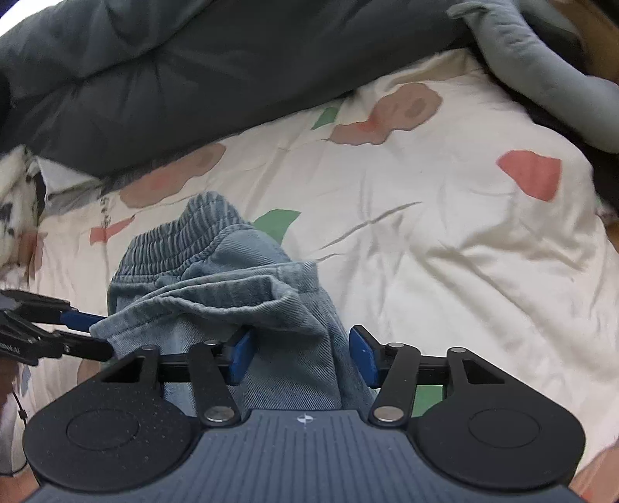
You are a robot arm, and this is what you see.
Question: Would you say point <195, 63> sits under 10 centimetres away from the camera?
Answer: no

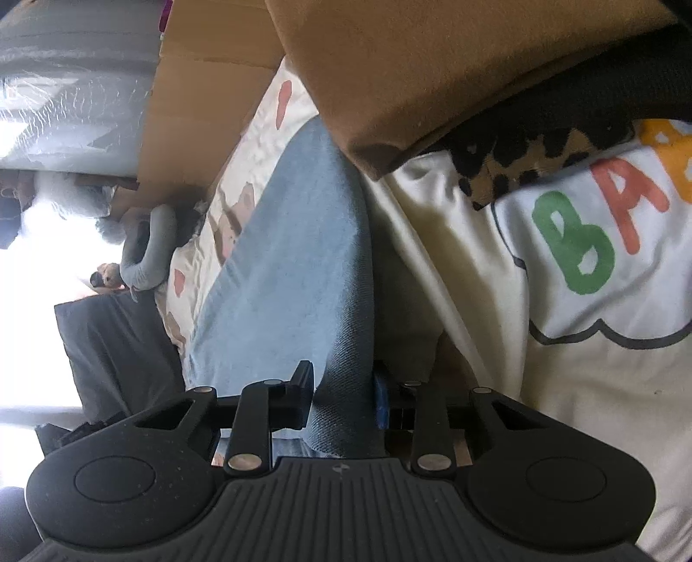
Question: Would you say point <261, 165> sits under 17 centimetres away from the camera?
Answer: no

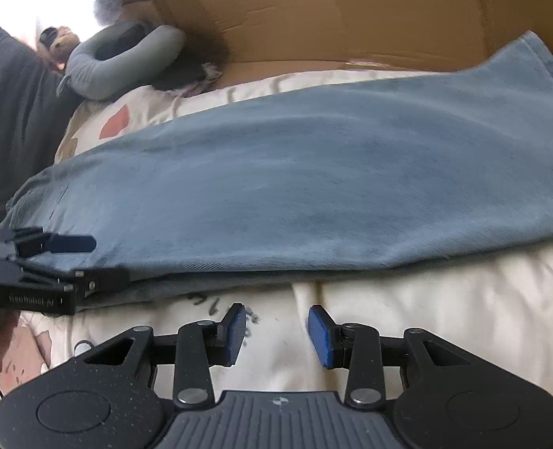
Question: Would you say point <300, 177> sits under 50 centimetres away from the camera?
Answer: yes

